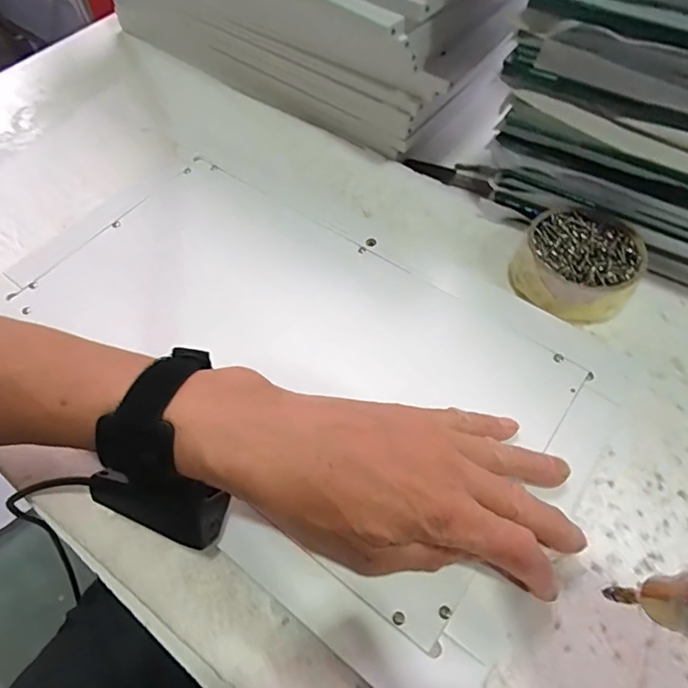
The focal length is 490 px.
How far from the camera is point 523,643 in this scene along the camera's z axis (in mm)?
261

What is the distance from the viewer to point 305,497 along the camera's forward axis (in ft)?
0.74

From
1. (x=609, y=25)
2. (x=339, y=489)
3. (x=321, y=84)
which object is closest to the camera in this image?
(x=339, y=489)

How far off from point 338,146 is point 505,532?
0.40 meters

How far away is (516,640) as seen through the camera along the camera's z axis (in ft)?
0.86

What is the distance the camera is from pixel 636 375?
34.0 cm

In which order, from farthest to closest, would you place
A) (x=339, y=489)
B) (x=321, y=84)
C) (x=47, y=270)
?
(x=321, y=84)
(x=47, y=270)
(x=339, y=489)

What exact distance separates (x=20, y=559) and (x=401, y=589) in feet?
3.88

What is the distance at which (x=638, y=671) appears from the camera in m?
0.26

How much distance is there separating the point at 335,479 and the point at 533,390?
17.1 centimetres

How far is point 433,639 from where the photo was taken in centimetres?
25.3

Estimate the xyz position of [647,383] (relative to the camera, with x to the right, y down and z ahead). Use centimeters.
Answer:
(20.7, 2.7, 33.8)

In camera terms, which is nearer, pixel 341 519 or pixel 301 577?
pixel 341 519

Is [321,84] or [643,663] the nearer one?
[643,663]

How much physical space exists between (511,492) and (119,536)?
0.745 feet

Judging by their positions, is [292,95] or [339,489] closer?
[339,489]

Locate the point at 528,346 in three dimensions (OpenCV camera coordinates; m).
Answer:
(0.129, 0.002, 0.347)

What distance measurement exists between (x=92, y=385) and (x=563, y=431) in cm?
27.0

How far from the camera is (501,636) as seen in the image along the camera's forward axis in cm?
25.5

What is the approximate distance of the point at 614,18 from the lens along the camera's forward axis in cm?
28.9

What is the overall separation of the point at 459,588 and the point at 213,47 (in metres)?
0.58

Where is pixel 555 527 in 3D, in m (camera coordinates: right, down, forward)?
(0.111, 0.096, 0.259)

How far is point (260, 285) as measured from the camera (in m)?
0.42
